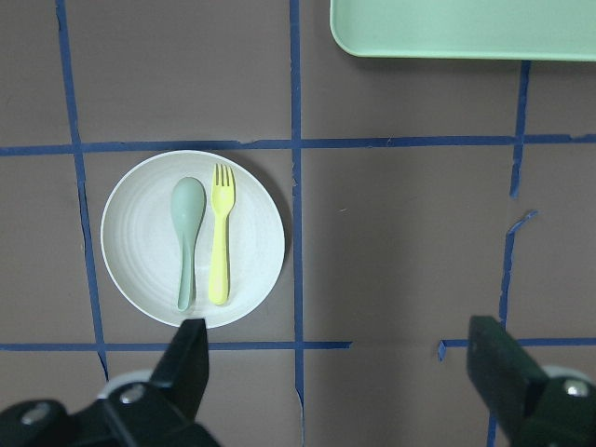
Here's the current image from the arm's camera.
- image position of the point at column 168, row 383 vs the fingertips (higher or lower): lower
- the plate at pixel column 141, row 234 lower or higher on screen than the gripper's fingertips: higher
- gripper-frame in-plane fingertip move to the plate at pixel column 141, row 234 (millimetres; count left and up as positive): +205, -44
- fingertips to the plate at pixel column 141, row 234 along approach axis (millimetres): 327
